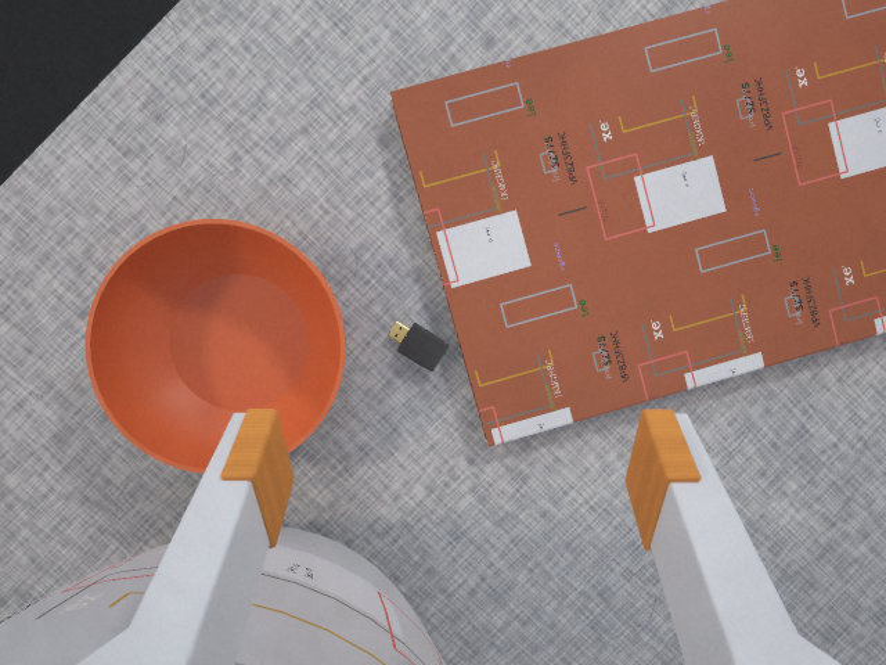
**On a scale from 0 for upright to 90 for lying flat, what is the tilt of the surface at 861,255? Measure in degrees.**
90°.

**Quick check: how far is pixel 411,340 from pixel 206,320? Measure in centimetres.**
9cm.

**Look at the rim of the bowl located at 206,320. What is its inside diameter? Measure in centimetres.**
10cm.

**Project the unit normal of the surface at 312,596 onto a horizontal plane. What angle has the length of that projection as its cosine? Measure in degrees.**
8°.

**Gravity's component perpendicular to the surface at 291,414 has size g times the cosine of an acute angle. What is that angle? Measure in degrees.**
48°.

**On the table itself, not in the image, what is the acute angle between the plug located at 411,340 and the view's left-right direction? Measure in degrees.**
32°.

